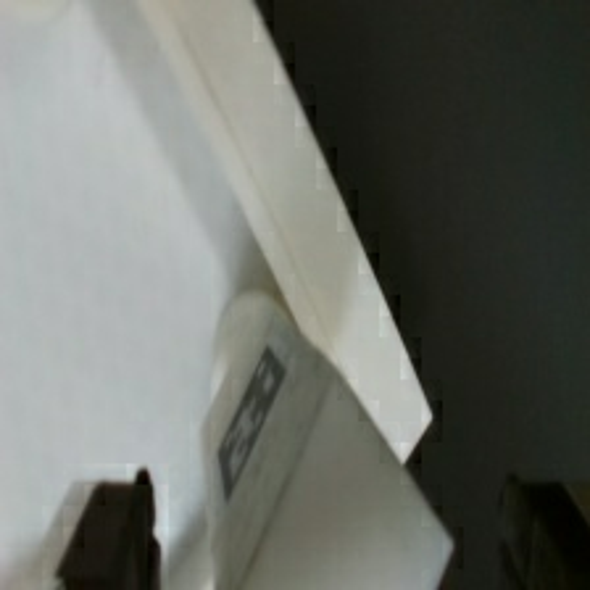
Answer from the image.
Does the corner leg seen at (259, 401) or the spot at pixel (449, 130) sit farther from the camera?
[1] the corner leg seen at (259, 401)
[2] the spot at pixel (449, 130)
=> 2
